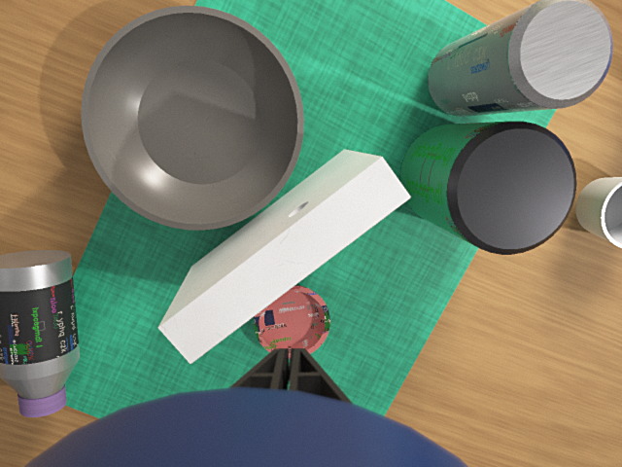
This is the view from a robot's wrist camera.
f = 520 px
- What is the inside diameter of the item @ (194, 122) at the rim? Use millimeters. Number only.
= 132
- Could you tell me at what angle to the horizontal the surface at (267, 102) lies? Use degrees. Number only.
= 35
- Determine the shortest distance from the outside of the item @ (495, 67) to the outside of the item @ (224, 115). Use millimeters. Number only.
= 94
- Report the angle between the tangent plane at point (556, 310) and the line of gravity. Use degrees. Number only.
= 90
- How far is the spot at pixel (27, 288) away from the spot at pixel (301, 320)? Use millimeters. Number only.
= 189
